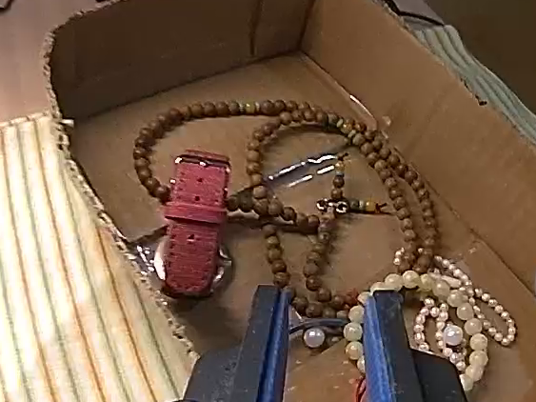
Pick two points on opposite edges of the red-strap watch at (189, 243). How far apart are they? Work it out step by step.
Actual span ~ 5.4 cm
Edges: (180, 296), (205, 151)
Span in pixels = sqrt((205 - 180)**2 + (296 - 151)**2) = 147 px
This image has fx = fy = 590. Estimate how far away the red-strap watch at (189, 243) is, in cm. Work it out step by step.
Depth = focal length * actual span / span in pixels = 590 * 5.4 / 147 = 21.7 cm
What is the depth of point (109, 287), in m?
0.231
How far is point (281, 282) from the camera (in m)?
0.246
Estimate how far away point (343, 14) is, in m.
0.322
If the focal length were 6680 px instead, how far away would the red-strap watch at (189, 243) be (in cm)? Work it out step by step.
Depth = focal length * actual span / span in pixels = 6680 * 5.4 / 147 = 245.4 cm
